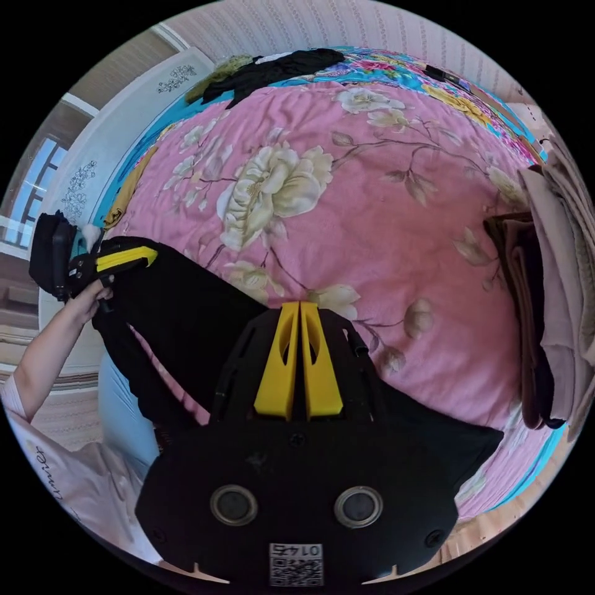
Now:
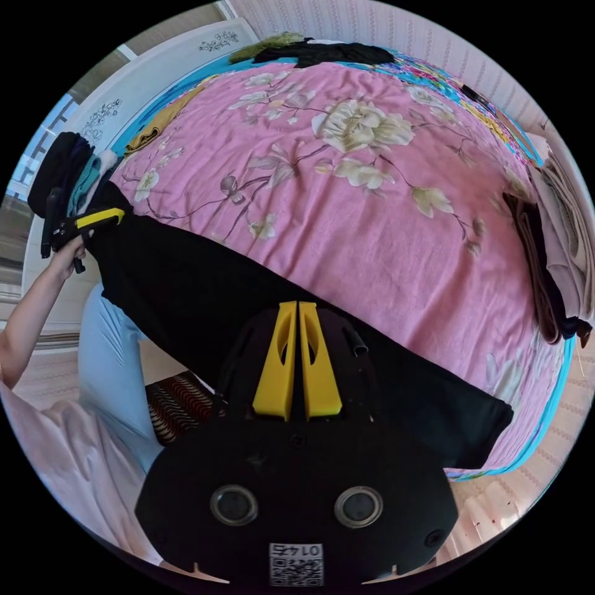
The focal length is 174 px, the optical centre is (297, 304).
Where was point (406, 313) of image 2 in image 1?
hidden
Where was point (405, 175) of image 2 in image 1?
[300, 270]
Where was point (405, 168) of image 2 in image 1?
[302, 256]
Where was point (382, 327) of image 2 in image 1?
hidden
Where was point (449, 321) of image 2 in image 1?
hidden
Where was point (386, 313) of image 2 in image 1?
hidden
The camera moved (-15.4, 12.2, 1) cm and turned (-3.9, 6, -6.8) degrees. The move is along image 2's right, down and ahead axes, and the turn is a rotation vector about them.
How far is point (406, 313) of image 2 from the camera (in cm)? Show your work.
In image 1: hidden, so can't triangulate
Estimated depth ≈ 16.0 cm
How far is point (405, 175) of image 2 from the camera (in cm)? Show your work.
In image 1: (300, 270)
Lens distortion: too large to triangulate
Estimated depth ≈ 16.7 cm
